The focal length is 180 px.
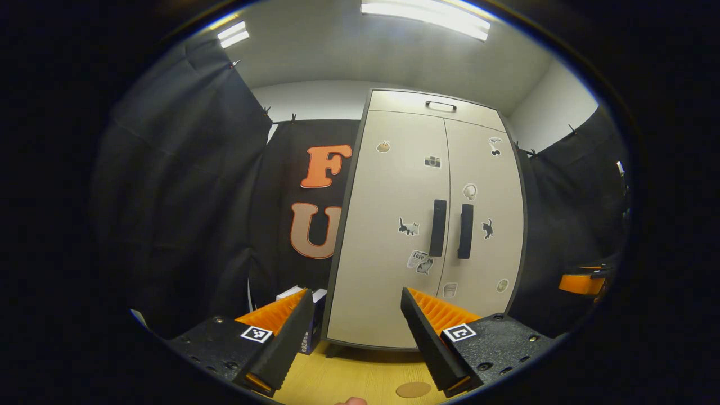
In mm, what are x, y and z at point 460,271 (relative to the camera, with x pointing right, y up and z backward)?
(264, -199, -388)

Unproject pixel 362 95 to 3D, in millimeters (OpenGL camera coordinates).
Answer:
(24, 1099, -1331)

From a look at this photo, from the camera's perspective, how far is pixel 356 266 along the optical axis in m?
0.422

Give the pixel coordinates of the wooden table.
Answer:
(360, 377)

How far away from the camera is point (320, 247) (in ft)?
3.107

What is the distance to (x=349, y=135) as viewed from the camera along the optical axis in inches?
40.73

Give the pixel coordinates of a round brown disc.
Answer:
[413,389]

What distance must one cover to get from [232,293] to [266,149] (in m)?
0.999

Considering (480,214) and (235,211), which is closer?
(480,214)

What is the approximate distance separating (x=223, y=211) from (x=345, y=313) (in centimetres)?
71.1

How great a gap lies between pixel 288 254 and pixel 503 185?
1.080 metres

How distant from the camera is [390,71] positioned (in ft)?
4.350

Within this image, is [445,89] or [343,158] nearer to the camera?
[343,158]

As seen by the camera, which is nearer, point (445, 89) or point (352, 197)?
point (352, 197)

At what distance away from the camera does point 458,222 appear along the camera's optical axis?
42.0cm

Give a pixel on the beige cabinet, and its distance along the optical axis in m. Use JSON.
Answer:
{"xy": [427, 225], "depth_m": 0.426}

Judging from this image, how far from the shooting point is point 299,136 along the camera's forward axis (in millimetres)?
1075

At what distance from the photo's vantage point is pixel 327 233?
95.4cm

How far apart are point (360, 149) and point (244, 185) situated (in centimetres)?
70.4

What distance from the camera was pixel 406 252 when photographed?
1.366 feet
